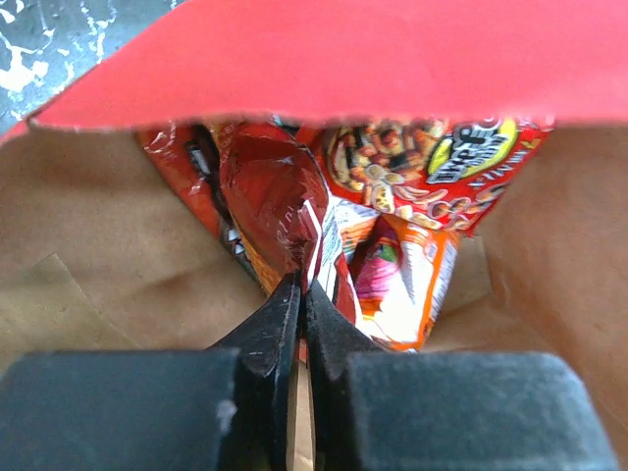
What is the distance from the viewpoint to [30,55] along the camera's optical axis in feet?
0.669

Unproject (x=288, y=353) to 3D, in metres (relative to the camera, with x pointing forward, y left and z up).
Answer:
(0.082, 0.004, -0.025)

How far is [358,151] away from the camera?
18.7 centimetres

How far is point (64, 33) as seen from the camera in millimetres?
209

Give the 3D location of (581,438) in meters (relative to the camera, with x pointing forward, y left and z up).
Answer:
(0.029, -0.021, -0.016)

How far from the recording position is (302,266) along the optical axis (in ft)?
0.428

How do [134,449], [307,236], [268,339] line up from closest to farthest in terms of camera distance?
[134,449] < [268,339] < [307,236]

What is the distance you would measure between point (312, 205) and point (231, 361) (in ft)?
0.321

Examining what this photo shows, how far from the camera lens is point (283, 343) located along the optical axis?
0.275 ft

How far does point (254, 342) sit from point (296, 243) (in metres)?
0.052

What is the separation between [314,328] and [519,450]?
6.7cm

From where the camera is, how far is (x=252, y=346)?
0.268 ft

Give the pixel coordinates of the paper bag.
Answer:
(98, 250)

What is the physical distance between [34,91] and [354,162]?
17.8 centimetres

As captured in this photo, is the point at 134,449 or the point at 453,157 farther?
the point at 453,157

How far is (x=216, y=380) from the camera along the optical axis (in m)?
0.034

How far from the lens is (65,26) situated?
209 millimetres

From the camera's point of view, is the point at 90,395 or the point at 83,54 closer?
the point at 90,395

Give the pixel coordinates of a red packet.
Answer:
(266, 186)
